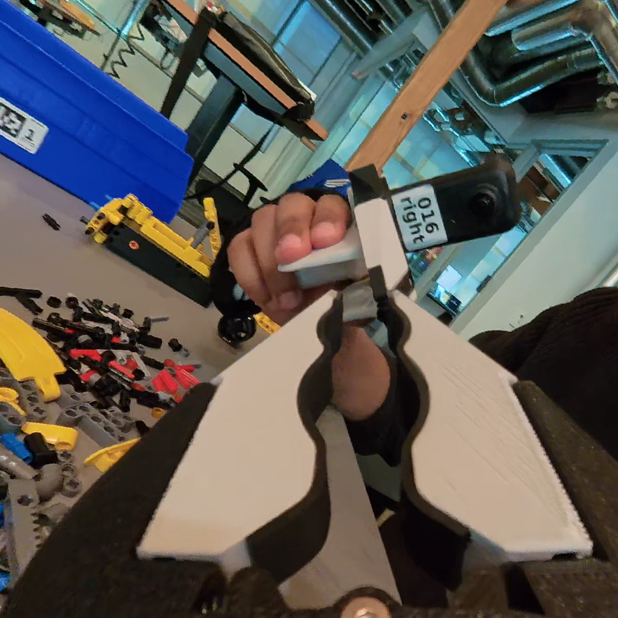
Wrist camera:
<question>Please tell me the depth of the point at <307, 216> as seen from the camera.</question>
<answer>24.3 centimeters</answer>
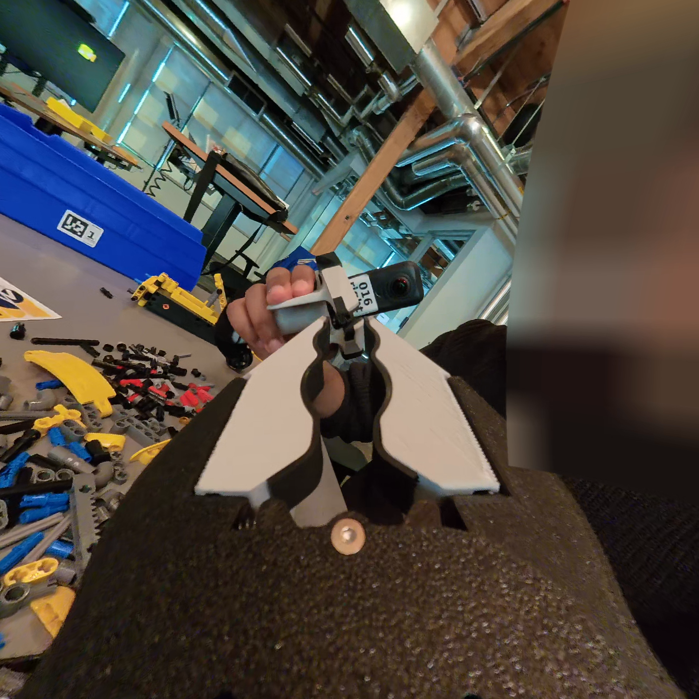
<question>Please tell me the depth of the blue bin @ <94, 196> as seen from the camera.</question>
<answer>37.9 centimeters</answer>
